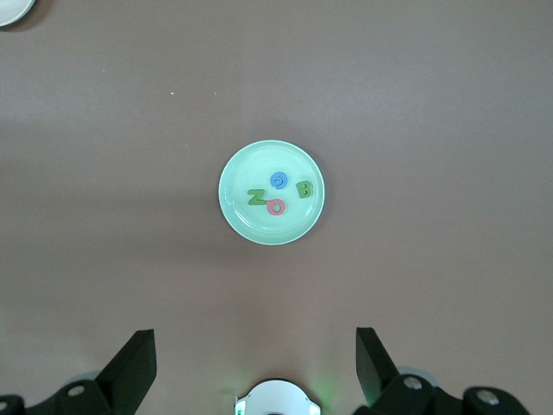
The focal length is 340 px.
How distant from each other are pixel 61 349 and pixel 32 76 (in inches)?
22.73

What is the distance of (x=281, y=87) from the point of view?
623mm

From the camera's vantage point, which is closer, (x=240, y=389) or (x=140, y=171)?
(x=140, y=171)

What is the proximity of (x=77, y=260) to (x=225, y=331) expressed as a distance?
34.5 cm

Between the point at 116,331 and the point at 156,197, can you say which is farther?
the point at 116,331

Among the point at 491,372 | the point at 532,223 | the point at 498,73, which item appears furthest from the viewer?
the point at 491,372

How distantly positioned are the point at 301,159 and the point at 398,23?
290 mm

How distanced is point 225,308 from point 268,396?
8.10 inches

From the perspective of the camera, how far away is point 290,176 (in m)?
0.65

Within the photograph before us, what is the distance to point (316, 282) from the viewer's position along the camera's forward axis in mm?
691

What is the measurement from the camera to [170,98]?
0.64 metres

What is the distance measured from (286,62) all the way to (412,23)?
23.0 centimetres

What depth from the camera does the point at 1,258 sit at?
717 mm

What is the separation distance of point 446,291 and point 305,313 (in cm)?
28.8

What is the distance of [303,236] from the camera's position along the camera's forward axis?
2.213ft

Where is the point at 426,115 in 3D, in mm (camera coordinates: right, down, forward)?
(275, -168, 619)

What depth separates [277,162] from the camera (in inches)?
25.34

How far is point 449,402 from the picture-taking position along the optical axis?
0.332 ft

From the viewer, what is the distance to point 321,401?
74.4 centimetres

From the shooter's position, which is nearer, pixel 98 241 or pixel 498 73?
pixel 498 73

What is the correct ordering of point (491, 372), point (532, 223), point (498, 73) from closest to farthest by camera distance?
point (498, 73)
point (532, 223)
point (491, 372)

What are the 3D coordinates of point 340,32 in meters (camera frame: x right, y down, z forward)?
(0.113, -0.310, 0.600)

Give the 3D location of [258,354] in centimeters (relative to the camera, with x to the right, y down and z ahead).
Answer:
(-4.0, 31.8, 72.9)
